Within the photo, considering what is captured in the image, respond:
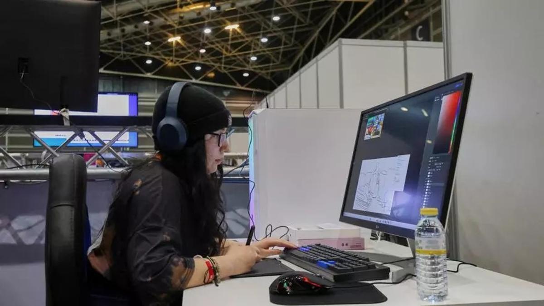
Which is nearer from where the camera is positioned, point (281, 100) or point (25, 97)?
point (25, 97)

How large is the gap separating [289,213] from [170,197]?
31.3 inches

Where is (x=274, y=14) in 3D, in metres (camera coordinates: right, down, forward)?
(0.04, -2.45, 8.41)

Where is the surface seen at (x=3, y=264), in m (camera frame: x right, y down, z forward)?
(-1.56, 0.65, 2.77)

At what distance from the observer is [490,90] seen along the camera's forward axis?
4.48 feet

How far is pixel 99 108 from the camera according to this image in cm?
444

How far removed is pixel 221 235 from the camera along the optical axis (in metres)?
1.36

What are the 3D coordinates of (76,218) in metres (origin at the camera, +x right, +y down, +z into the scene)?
(-0.43, 0.14, 1.04)

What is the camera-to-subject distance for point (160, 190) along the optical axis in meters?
1.08

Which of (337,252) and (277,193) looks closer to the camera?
(337,252)

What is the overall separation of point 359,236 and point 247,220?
1.61 metres

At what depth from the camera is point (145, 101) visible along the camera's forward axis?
12070 millimetres

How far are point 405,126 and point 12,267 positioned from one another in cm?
251

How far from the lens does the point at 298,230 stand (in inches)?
61.8

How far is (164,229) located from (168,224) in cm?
2

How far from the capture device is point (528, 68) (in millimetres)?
1220

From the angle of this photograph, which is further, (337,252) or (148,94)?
(148,94)

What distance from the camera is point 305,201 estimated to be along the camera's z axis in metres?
1.82

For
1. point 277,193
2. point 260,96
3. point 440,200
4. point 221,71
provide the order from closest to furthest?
1. point 440,200
2. point 277,193
3. point 260,96
4. point 221,71

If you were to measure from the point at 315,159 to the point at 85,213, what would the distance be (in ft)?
3.10

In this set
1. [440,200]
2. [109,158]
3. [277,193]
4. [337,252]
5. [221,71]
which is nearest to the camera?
[440,200]

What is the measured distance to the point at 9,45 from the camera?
1766mm

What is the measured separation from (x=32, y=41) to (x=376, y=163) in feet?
4.41
